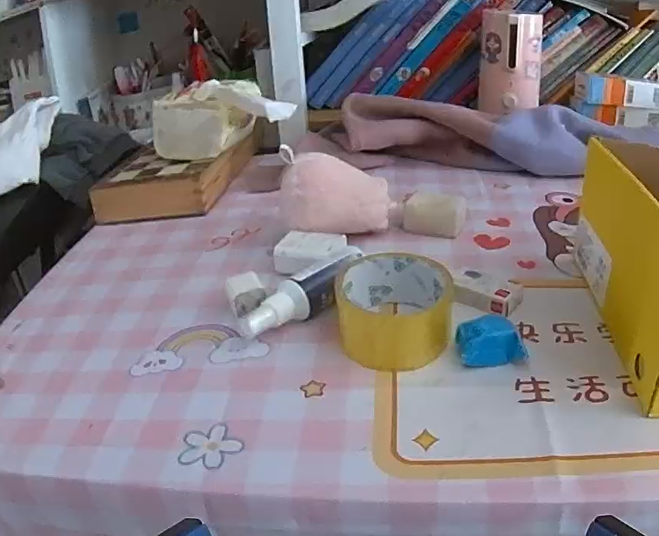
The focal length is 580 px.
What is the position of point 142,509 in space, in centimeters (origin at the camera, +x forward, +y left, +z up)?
(31.3, 11.6, -13.9)

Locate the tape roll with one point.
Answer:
(395, 312)

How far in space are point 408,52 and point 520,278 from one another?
48.1 cm

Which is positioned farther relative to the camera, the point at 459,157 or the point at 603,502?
the point at 459,157

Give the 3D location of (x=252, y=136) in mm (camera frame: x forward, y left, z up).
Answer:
(827, 114, 195)

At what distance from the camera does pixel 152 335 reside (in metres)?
0.442

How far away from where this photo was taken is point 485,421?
328 mm

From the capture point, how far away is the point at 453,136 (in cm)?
71.2

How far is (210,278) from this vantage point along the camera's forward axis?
20.21 inches

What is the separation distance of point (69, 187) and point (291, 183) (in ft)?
1.386

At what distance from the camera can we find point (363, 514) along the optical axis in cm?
28.8

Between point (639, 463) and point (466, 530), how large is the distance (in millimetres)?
110

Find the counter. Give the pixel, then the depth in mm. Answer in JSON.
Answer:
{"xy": [105, 438], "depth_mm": 345}

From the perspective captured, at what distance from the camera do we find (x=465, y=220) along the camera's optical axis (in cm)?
57.9

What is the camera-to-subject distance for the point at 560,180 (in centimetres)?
68.1

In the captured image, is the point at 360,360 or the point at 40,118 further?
the point at 40,118

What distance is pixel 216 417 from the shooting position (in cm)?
35.3

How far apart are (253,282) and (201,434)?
142 millimetres

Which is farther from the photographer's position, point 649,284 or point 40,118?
point 40,118
